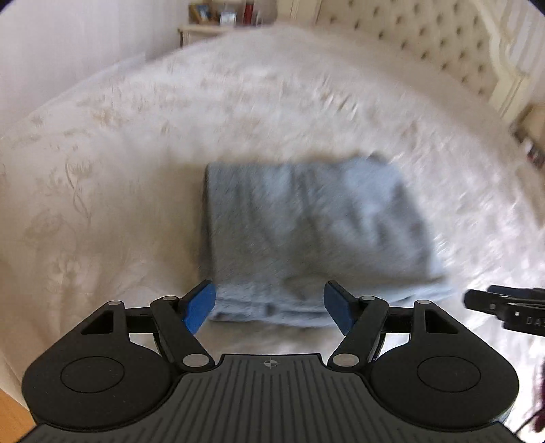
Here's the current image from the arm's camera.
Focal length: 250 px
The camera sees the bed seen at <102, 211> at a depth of 250 mm.
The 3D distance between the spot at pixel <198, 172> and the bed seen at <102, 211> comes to 134 mm.
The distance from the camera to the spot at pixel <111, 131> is 326 mm.
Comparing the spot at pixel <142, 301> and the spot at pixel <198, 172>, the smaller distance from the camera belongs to the spot at pixel <142, 301>.
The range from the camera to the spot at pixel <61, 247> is 210 mm.
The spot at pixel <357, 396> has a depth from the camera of 47 mm.
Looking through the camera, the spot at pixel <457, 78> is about 1126 mm away.
